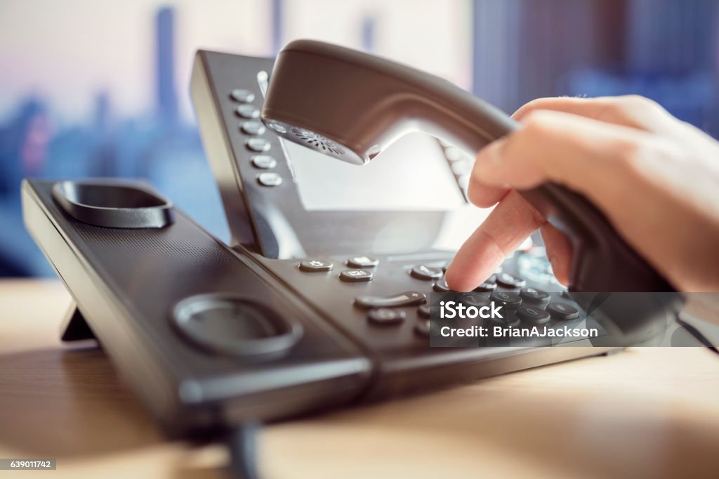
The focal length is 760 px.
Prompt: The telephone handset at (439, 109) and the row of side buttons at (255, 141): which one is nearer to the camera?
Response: the telephone handset

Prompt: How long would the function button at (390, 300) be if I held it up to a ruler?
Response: roughly 2.8 cm

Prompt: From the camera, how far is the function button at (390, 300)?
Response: roughly 29.8 cm

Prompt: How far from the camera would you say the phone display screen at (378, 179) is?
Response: roughly 41.2 cm

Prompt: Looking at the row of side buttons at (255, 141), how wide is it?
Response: roughly 1.2 cm

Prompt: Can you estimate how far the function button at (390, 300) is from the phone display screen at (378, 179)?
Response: roughly 12.7 cm

